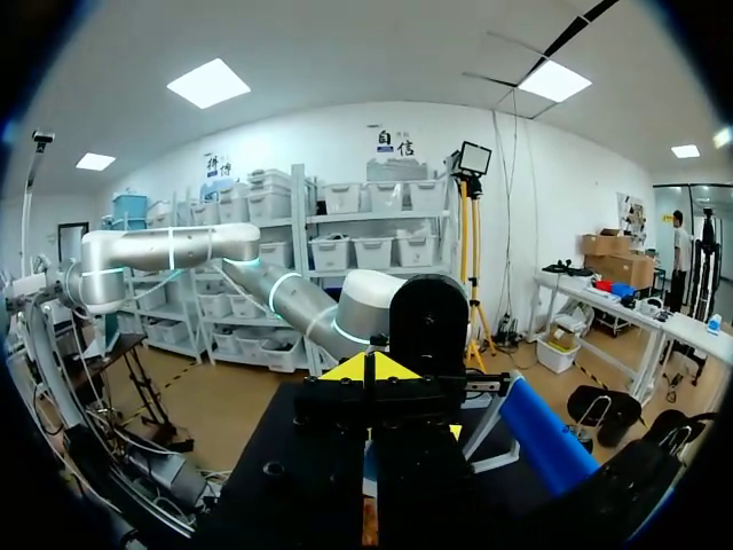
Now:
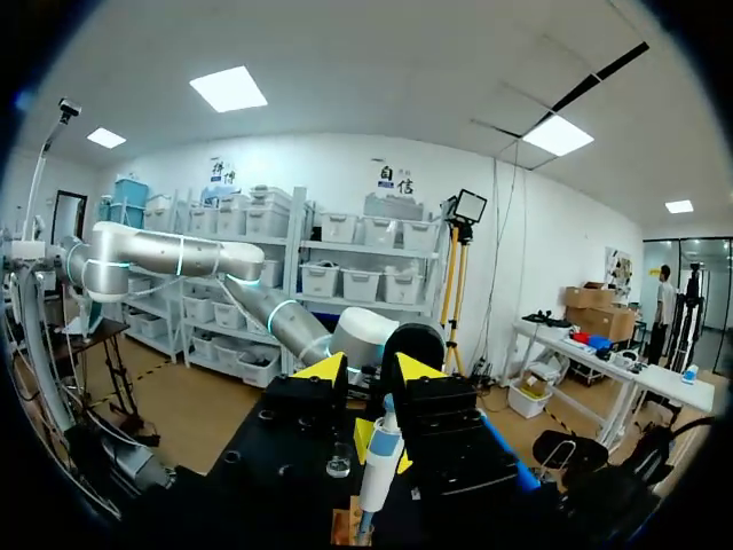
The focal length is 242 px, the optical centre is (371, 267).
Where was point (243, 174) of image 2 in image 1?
[239, 164]
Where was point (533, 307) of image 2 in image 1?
[552, 257]
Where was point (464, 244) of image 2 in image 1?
[474, 198]
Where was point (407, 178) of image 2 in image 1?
[406, 139]
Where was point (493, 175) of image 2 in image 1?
[493, 128]
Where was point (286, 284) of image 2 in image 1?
[298, 264]
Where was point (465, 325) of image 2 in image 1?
[486, 282]
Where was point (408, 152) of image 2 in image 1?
[403, 115]
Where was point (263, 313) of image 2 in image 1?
[264, 291]
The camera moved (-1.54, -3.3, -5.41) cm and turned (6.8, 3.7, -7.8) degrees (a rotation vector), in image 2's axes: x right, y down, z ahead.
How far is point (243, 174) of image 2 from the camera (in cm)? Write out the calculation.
Same point in image 1: (239, 164)
Lens distortion: too large to triangulate
Estimated depth ≈ 230.4 cm
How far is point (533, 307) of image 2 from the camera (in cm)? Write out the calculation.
Same point in image 1: (552, 257)
Lens distortion: too large to triangulate
Estimated depth ≈ 251.0 cm
